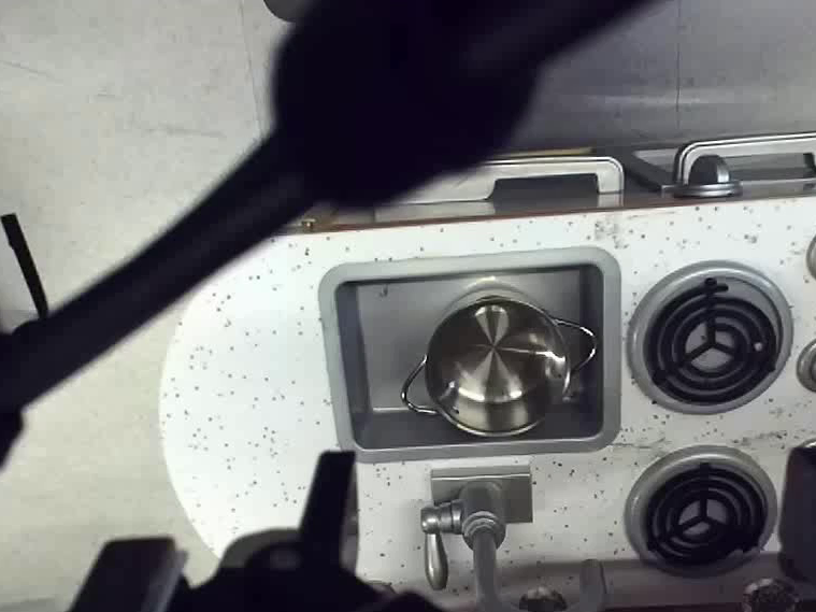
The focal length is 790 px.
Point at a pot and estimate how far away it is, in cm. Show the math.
Location: (497, 367)
Edge pixels: (466, 433), (524, 302)
Span in the image = √((524 − 466)² + (433 − 302)²) = 143 px
Actual span ≈ 13.1 cm
Depth = focal length × actual span ÷ span in the image = 790 × 13.1 ÷ 143 = 72.4 cm
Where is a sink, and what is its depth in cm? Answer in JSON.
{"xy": [388, 322], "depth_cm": 72.9}
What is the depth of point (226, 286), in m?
0.689
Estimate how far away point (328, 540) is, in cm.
12.4
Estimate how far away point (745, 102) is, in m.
1.238
